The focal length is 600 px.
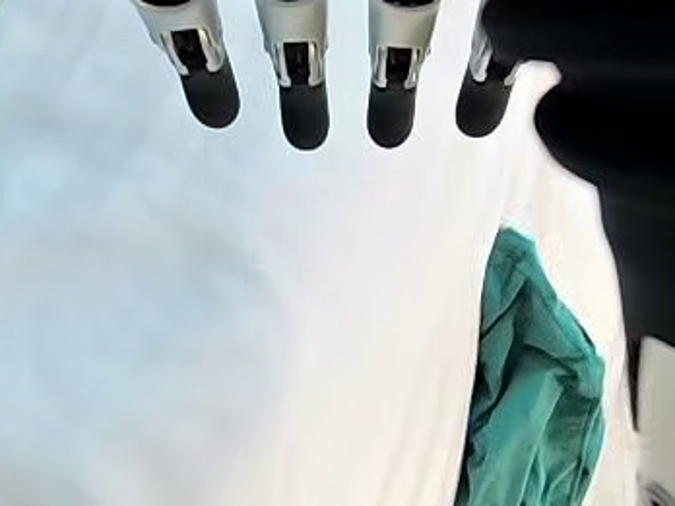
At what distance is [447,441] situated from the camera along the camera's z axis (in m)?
0.483

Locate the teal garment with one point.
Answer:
(532, 437)

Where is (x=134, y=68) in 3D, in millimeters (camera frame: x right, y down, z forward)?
(-94, -86, 297)

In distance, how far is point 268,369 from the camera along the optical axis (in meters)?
0.285

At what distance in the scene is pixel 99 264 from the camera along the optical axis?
27.1cm

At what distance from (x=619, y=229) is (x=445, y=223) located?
0.366 metres

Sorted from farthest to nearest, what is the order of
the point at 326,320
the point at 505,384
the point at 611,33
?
the point at 505,384
the point at 326,320
the point at 611,33

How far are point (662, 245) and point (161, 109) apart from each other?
0.269 metres

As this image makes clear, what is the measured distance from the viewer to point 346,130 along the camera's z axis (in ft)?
1.116

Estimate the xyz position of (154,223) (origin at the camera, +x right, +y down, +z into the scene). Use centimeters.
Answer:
(-8.1, -1.3, 28.0)

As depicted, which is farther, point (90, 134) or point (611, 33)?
point (90, 134)

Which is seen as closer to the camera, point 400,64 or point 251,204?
point 400,64

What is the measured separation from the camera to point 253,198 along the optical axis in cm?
29.7

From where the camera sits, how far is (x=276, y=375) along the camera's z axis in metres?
0.288

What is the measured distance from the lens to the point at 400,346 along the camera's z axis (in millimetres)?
376

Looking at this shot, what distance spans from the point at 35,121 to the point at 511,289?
37.7 cm

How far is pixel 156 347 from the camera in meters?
0.268

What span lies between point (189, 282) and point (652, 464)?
0.742 feet
